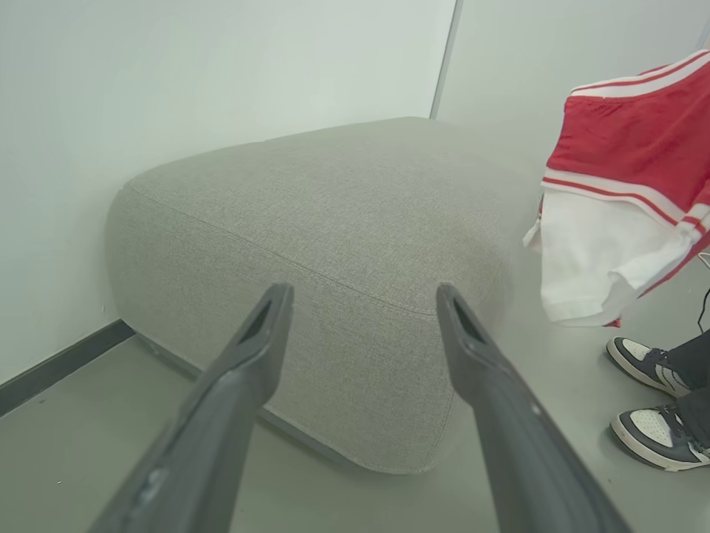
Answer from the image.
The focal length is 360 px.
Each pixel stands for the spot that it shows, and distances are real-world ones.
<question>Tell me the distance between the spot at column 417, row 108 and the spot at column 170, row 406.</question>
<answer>around 131 cm</answer>
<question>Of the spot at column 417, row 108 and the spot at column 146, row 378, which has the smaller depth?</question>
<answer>the spot at column 146, row 378</answer>
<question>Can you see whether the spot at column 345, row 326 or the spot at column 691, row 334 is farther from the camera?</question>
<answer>the spot at column 691, row 334</answer>
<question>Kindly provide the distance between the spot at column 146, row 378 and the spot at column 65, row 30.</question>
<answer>around 49 cm</answer>
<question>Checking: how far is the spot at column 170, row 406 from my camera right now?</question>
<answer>around 55 cm</answer>
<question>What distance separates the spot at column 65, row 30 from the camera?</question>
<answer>around 41 cm</answer>
